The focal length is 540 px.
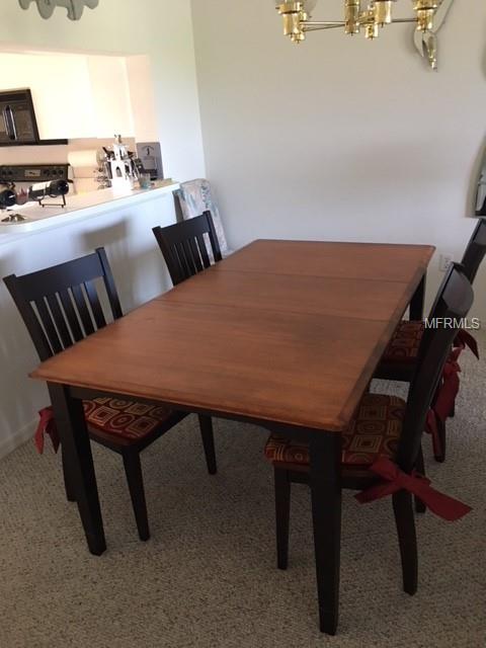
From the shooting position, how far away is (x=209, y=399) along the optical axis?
1.33 m

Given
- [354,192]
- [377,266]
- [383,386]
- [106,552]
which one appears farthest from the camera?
[354,192]

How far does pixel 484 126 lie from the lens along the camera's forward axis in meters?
3.03

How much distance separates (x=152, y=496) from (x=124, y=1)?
2.56m

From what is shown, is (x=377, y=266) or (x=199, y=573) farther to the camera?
(x=377, y=266)

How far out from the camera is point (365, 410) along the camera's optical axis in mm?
1732

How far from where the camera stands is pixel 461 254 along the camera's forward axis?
3344 mm

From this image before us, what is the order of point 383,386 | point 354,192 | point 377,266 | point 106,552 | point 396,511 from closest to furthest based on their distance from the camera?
point 396,511, point 106,552, point 377,266, point 383,386, point 354,192

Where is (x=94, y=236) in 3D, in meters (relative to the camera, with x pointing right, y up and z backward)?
(-0.78, 0.46, -2.84)

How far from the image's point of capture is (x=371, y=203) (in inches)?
136

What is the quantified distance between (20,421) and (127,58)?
2176 millimetres

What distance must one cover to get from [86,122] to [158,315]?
211 cm

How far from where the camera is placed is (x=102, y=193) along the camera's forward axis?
3072 millimetres

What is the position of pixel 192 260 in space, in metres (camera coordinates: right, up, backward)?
(-0.23, 0.30, -2.54)

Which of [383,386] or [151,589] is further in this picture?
[383,386]

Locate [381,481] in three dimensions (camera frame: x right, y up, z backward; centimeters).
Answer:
(37, -42, -146)

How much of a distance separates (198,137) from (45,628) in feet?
10.0

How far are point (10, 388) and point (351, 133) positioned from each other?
243 centimetres

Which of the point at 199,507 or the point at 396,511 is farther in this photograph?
the point at 199,507

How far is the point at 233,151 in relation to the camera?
3723 millimetres

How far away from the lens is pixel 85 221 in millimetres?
2750

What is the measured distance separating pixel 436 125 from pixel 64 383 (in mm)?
2642

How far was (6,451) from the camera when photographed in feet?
8.02
